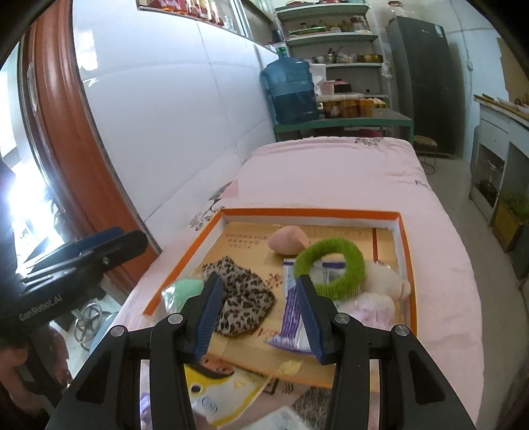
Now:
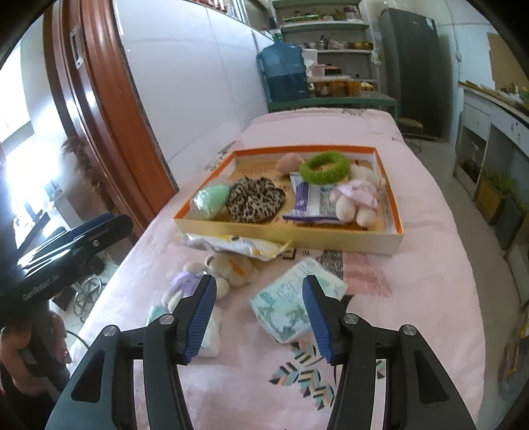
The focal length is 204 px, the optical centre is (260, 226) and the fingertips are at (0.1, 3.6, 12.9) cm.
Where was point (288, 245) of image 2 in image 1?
[268, 380]
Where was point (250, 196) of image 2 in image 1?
[228, 298]
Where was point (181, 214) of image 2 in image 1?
[150, 309]
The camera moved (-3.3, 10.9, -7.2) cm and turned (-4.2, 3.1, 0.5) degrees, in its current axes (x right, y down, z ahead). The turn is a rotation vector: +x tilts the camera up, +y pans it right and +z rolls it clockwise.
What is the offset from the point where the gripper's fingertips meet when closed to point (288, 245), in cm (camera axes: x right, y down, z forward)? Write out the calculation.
In image 1: (268, 380)
Lens distortion: too large to triangulate
Depth by eye ≈ 22.9 cm
Right of the camera = (x - centre x) · depth / focal length = (288 - 260) · 22.9 / 204 = 3.1 cm
Down from the camera = (y - centre y) · depth / focal length = (245 - 226) · 22.9 / 204 = 2.1 cm
From the fingertips = (right, down, depth) - fingertips = (3.1, 2.1, 22.9) - (0.1, 3.6, 12.9) = (3.0, -1.5, 10.0) cm
Between the fingers? no
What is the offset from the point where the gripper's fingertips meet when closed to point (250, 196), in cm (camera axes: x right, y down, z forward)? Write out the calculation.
In image 1: (228, 298)
Lens distortion: small
With the camera's turn undone = (228, 298) rotated by (4.2, -3.1, -0.5) degrees = (218, 283)
Disparity in y = 283 - 196 = 87 px
Pixels from centre = 283 - 226 = 57 px
Depth = (focal length · move down - pixels from centre · move ahead) / disparity = (204 · 10.9 - 57 · (-7.2)) / 87 = (2223.6 - (-410.4)) / 87 = 2634 / 87 = 30.3 cm
Right of the camera = (x - centre x) · depth / focal length = (250 - 260) · 30.3 / 204 = -1.5 cm
Down from the camera = (y - centre y) · depth / focal length = (196 - 226) · 30.3 / 204 = -4.5 cm
From the fingertips = (right, down, depth) - fingertips = (-1.5, -4.5, 30.3) - (0.1, 3.6, 12.9) = (-1.6, -8.1, 17.4) cm
Between the fingers? no
